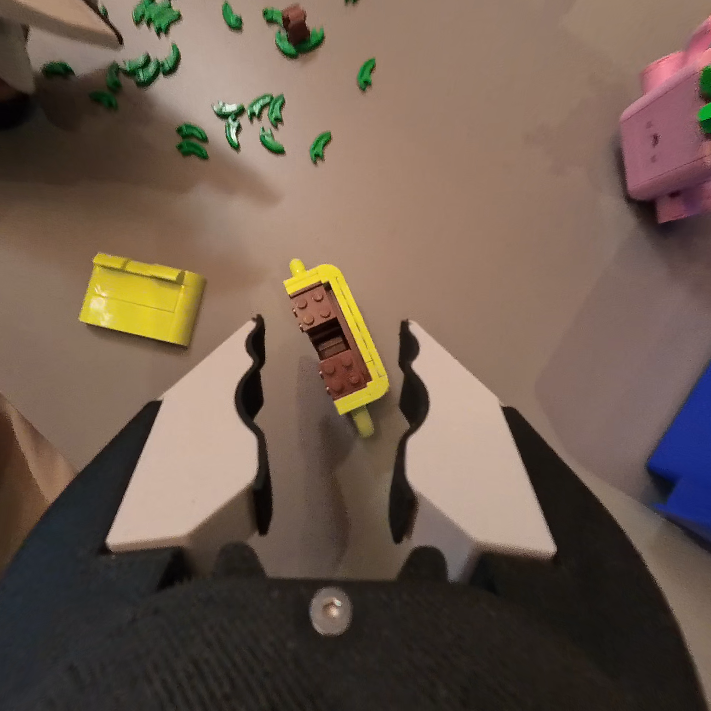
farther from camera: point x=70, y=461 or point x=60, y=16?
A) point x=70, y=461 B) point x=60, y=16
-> A)
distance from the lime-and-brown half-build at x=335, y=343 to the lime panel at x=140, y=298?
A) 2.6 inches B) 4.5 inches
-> B)
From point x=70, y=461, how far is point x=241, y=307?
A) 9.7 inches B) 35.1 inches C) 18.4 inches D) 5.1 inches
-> D)
